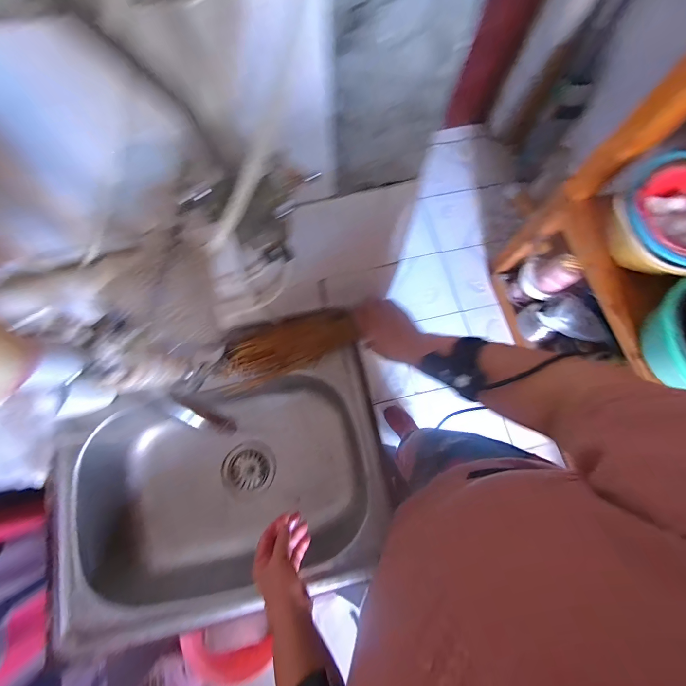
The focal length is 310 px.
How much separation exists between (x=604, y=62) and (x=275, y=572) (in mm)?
1746

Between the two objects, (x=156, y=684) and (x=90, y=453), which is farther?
(x=156, y=684)

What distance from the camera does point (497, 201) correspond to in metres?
1.408

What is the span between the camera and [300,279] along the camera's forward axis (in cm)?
47.9

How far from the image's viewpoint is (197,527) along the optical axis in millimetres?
635

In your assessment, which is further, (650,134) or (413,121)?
(650,134)

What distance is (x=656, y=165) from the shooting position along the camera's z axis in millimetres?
768

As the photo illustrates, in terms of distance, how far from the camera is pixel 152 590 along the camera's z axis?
21.01 inches

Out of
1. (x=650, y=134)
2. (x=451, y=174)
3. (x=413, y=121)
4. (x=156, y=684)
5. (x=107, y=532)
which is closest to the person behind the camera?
(x=413, y=121)

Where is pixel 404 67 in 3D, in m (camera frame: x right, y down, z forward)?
(0.039, -0.177, 0.202)

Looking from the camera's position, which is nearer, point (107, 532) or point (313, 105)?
point (313, 105)

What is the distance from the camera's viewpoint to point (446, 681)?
18.5 cm

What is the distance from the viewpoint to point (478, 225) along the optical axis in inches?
56.94

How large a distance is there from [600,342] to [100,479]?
4.517 feet

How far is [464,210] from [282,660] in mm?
1558

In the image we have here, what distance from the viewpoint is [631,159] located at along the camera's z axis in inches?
30.97

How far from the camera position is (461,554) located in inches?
9.00

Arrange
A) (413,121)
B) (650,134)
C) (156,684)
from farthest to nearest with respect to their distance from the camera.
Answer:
(156,684) > (650,134) > (413,121)

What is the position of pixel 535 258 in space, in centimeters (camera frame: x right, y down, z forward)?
(70.3, -30.8, 114.5)

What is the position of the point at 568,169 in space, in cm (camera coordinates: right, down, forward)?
(92.7, -71.3, 128.8)

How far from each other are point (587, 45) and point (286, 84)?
5.122 feet

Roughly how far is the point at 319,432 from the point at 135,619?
0.408 metres

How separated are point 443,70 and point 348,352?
40.5cm
